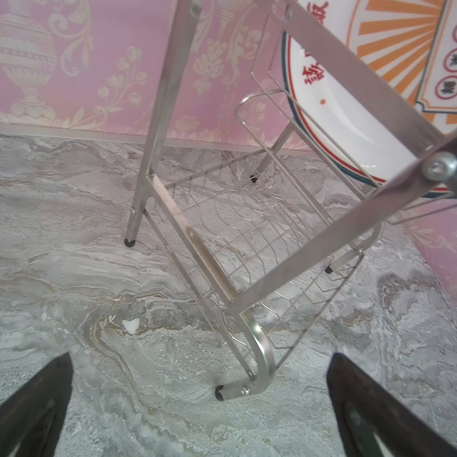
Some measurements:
<question>Determine if the end effector, advanced 200 millimetres along its pointing direction, would still be short of the dish rack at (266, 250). True or false?</question>
<answer>true</answer>
<question>Tell me the sideways distance I'd have to cover to line up with the dish rack. Use mm.</question>
<answer>right by 124 millimetres</answer>
